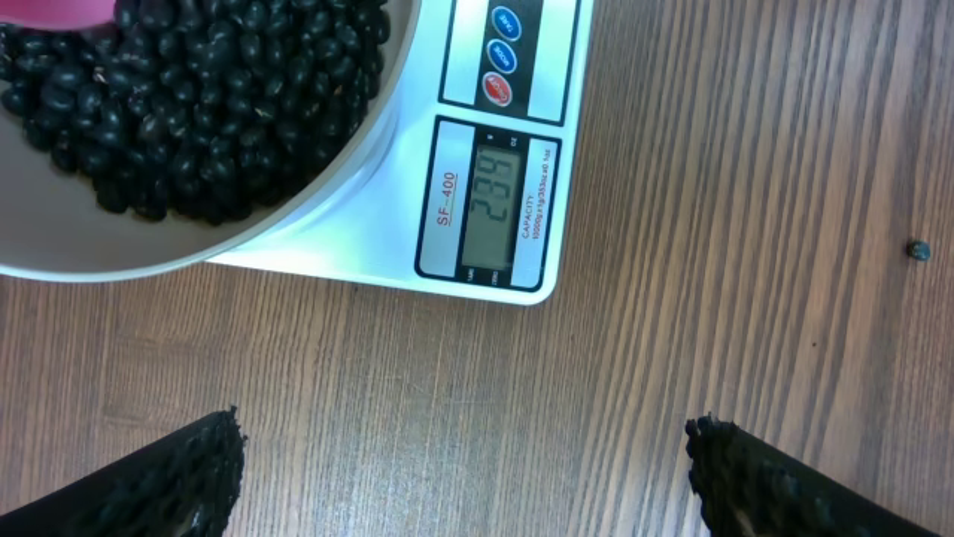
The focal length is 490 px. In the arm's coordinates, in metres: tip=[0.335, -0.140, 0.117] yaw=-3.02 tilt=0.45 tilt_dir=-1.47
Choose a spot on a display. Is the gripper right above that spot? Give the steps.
Display: at (488, 236)
Where the gripper would land: (474, 343)
Error right in the picture ~ 0.006 m
Error up in the picture ~ 0.048 m
Picture right, in the arm's axes = (cos(yaw), sin(yaw)) = (cos(-3.02), sin(-3.02)) = (-0.993, -0.121)
Picture up, in the arm's axes = (-sin(yaw), cos(yaw)) = (0.121, -0.993)
Move = error right * picture right + error up * picture up = 0.006 * (-0.993, -0.121) + 0.048 * (0.121, -0.993) = (0.000, -0.048) m
New position = tip + move = (0.335, -0.140) + (0.000, -0.048) = (0.335, -0.188) m
Distance to move = sqrt(0.000**2 + (-0.048)**2) = 0.048 m
Lined up (within 0.02 m)? 0.048 >= 0.02, so no
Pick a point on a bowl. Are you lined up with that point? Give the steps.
Bowl: at (67, 243)
Where the gripper would land: (474, 343)
Error right in the picture ~ -0.122 m
Error up in the picture ~ 0.041 m
Picture right, in the arm's axes = (cos(yaw), sin(yaw)) = (cos(-3.02), sin(-3.02)) = (-0.993, -0.121)
Picture up, in the arm's axes = (-sin(yaw), cos(yaw)) = (0.121, -0.993)
Move = error right * picture right + error up * picture up = -0.122 * (-0.993, -0.121) + 0.041 * (0.121, -0.993) = (0.126, -0.026) m
New position = tip + move = (0.335, -0.140) + (0.126, -0.026) = (0.461, -0.166) m
Distance to move = sqrt(0.126**2 + (-0.026)**2) = 0.129 m
Lined up (within 0.02 m)? 0.129 >= 0.02, so no
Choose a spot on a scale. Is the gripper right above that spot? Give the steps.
Scale: at (452, 221)
Where the gripper would land: (474, 343)
Error right in the picture ~ -0.010 m
Error up in the picture ~ 0.054 m
Picture right, in the arm's axes = (cos(yaw), sin(yaw)) = (cos(-3.02), sin(-3.02)) = (-0.993, -0.121)
Picture up, in the arm's axes = (-sin(yaw), cos(yaw)) = (0.121, -0.993)
Move = error right * picture right + error up * picture up = -0.010 * (-0.993, -0.121) + 0.054 * (0.121, -0.993) = (0.016, -0.052) m
New position = tip + move = (0.335, -0.140) + (0.016, -0.052) = (0.351, -0.192) m
Distance to move = sqrt(0.016**2 + (-0.052)**2) = 0.054 m
Lined up (within 0.02 m)? 0.054 >= 0.02, so no
